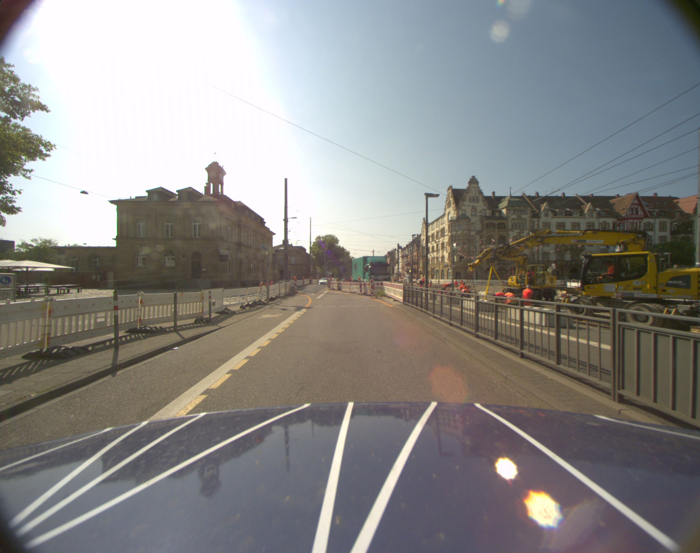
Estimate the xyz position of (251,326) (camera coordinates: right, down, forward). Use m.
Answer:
(-3.52, 1.67, 8.67)

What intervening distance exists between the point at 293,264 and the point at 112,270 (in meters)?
48.8

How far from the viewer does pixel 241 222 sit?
34468mm

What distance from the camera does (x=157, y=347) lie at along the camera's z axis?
5948 mm

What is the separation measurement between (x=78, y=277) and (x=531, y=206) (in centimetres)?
8041

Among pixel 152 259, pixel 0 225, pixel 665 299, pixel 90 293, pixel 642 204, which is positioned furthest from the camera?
pixel 642 204

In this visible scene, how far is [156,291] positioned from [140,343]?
80.6ft

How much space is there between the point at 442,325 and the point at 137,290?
33005 millimetres

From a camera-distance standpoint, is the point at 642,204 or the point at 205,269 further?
the point at 642,204

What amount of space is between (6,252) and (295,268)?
61005mm

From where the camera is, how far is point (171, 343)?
6306 mm

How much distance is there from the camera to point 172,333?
6.90 meters

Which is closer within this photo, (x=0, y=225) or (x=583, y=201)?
(x=0, y=225)

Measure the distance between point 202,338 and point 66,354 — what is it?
250 cm

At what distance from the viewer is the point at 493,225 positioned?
2283 inches

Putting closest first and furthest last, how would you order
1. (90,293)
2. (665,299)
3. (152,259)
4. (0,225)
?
(665,299)
(0,225)
(90,293)
(152,259)

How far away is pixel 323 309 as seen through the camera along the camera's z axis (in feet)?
41.1

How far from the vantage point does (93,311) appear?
565 centimetres

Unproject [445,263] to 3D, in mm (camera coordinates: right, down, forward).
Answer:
(24917, -4256, 64971)

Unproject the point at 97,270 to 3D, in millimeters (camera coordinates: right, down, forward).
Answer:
(-31504, -1142, 30562)

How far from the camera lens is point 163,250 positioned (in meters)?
29.3

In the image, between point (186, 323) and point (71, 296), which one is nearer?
point (186, 323)

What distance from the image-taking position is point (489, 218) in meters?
55.9
